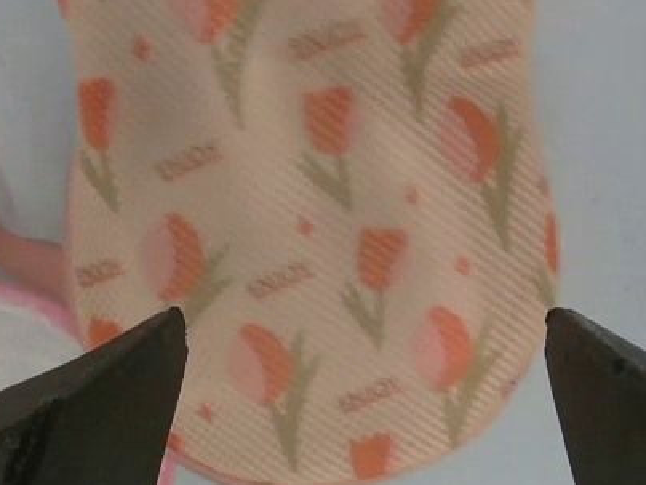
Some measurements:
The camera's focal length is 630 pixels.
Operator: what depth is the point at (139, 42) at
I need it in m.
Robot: 0.196 meters, roughly.
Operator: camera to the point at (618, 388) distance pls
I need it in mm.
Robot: The depth is 103 millimeters.
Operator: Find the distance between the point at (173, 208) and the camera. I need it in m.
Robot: About 0.208 meters.
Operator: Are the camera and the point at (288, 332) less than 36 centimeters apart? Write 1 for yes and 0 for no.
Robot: 1
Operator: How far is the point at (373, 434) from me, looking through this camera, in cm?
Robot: 22.3 centimeters, roughly.
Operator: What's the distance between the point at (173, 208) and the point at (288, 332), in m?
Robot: It's about 0.057 meters.
